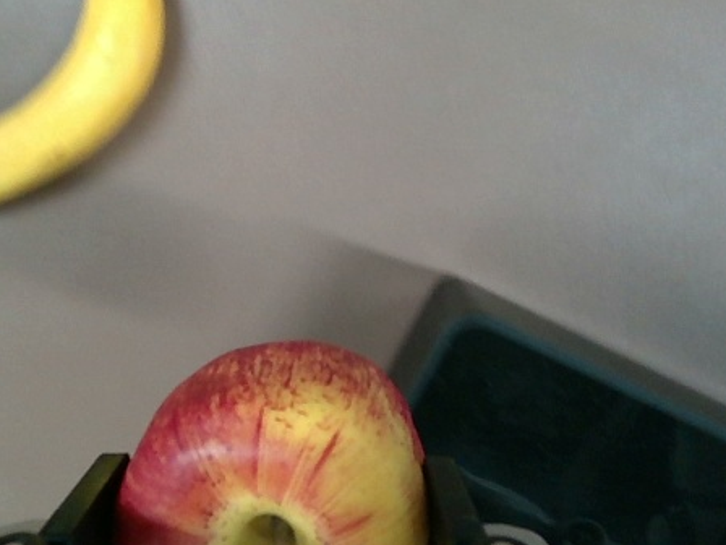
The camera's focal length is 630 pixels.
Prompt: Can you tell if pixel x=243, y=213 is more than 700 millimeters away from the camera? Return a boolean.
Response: False

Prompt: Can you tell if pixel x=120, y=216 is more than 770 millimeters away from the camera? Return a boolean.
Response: False

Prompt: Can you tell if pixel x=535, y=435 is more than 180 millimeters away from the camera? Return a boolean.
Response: True

